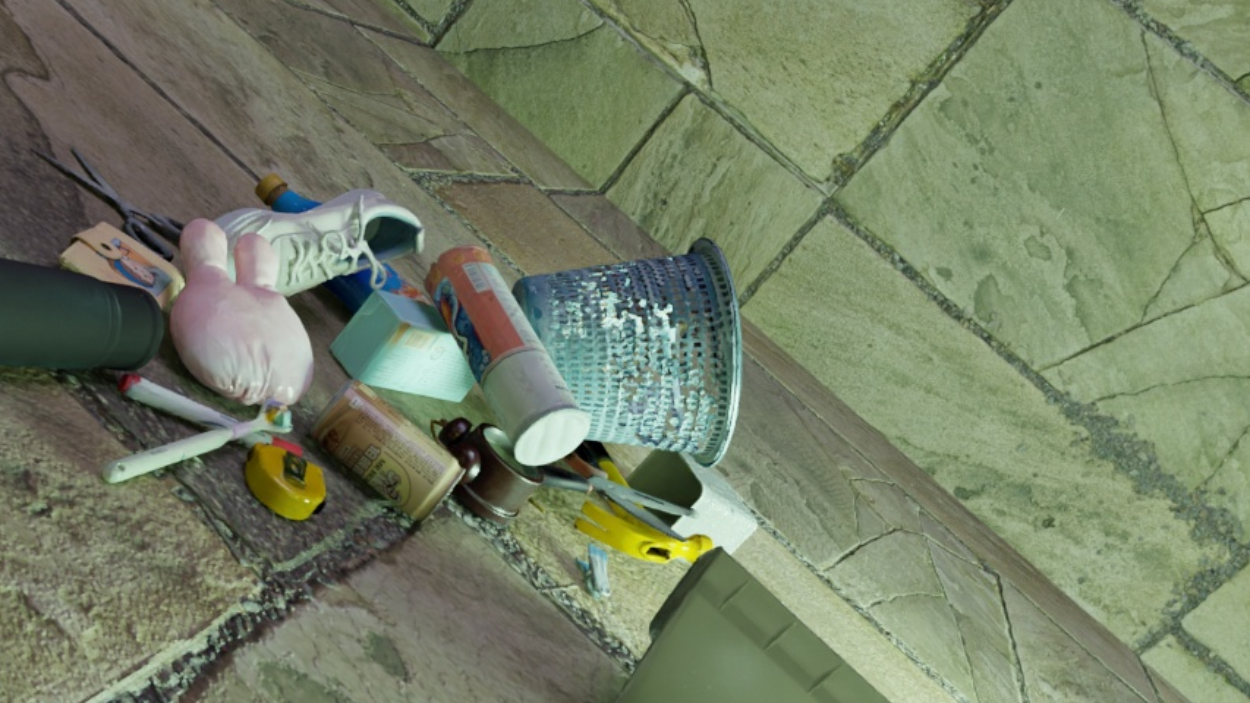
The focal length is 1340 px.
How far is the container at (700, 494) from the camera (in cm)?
140.8
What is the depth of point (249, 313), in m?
1.015
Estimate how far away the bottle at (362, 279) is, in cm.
133.6
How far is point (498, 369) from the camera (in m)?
1.165
